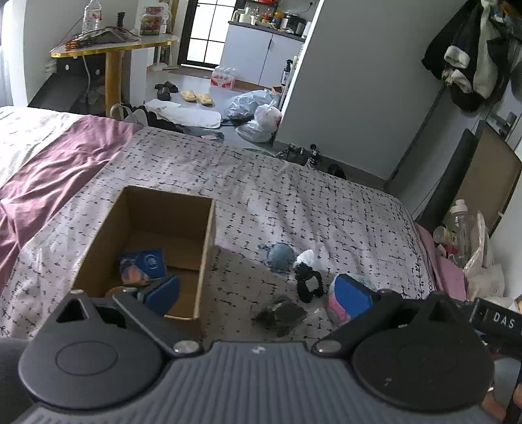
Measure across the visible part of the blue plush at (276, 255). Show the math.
True size: about 5.3 cm
Opposite edges: (275, 243), (279, 272)
Size in pixels = sqrt((279 - 275)^2 + (272 - 243)^2) = 29 px
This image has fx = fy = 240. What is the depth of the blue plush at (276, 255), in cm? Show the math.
Distance = focal length * true size / size in pixels = 240 * 5.3 / 29 = 43.9 cm
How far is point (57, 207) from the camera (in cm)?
37.5
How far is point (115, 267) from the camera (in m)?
0.320
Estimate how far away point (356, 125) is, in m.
1.418
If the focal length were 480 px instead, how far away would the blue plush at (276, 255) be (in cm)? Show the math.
Distance = focal length * true size / size in pixels = 480 * 5.3 / 29 = 87.7 cm
